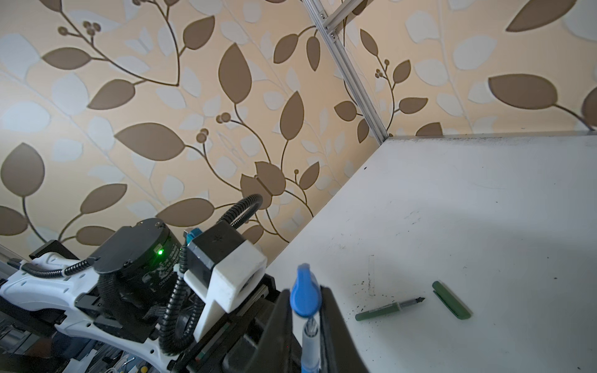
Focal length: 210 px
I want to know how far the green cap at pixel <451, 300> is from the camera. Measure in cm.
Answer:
Close to 30.6 cm.
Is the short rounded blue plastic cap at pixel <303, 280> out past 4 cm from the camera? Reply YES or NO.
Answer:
YES.
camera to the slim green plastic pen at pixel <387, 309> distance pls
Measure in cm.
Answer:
The depth is 35.3 cm.
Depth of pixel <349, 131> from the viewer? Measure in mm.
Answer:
Around 808 mm.
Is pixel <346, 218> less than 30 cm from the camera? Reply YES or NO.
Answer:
NO.
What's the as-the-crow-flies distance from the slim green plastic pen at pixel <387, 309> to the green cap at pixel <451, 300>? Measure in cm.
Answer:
They're about 9.8 cm apart.
